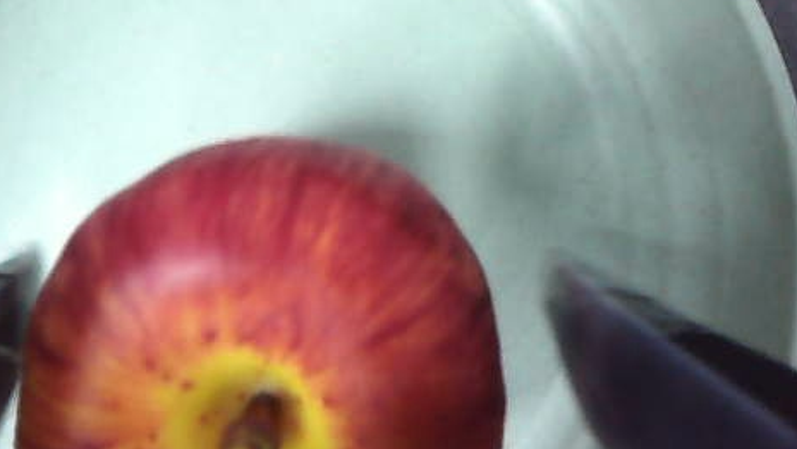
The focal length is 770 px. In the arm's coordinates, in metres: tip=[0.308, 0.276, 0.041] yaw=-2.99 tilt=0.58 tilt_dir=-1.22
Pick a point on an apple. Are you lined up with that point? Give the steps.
Apple: pixel (270, 310)
Going straight down, the gripper lands at: (296, 269)
Error right in the picture ≈ 0.002 m
Error up in the picture ≈ -0.004 m
Picture right, in the arm's axes = (cos(yaw), sin(yaw)) = (cos(-2.99), sin(-2.99)) = (-0.989, -0.151)
Picture up, in the arm's axes = (-sin(yaw), cos(yaw)) = (0.151, -0.989)
Move = error right × picture right + error up × picture up = 0.002 × (-0.989, -0.151) + (-0.004) × (0.151, -0.989) = (-0.003, 0.004) m
New position = tip + move = (0.308, 0.276) + (-0.003, 0.004) = (0.305, 0.280) m
Length of the move = √((-0.003)² + 0.004²) = 0.005 m
Lined up (within 0.02 m)? 0.005 < 0.02, so yes
